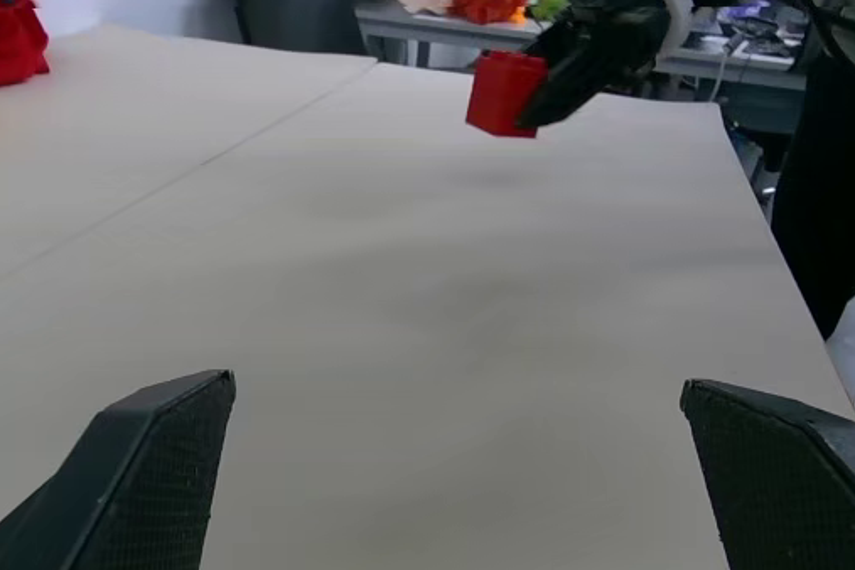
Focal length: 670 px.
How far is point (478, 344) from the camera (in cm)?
31.3
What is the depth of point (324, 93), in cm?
70.4
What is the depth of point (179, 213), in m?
0.420
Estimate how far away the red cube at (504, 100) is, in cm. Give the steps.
Physical size ≈ 4.3 cm
Edge pixels: (498, 135), (514, 52)
Size in the image = √((514 - 498)² + (135 - 52)²) = 85 px
Distance from the camera = focal length · physical size / size in the image = 670 · 4.3 / 85 = 33.9 cm
